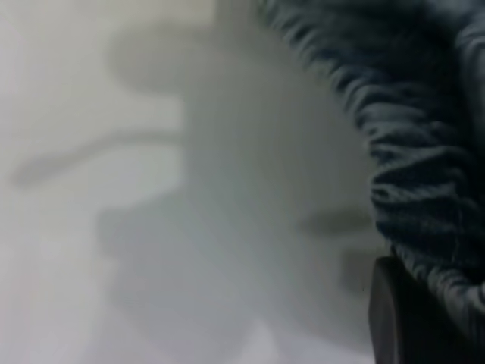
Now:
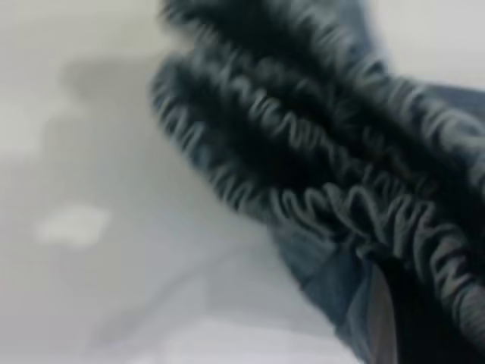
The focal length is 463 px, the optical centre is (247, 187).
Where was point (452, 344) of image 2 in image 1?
on the gripper
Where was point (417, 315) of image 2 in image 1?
on the gripper
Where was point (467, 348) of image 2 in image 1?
on the gripper
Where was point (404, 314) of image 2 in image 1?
on the gripper
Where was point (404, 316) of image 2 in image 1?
on the gripper
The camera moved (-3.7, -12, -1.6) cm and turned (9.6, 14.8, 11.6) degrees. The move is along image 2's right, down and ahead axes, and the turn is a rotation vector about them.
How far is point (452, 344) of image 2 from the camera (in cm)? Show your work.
Same point in image 1: it moves with the camera, so can't triangulate
Depth ≈ 9.0 cm
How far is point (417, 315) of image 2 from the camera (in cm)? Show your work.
Same point in image 1: it moves with the camera, so can't triangulate
Depth ≈ 9.8 cm
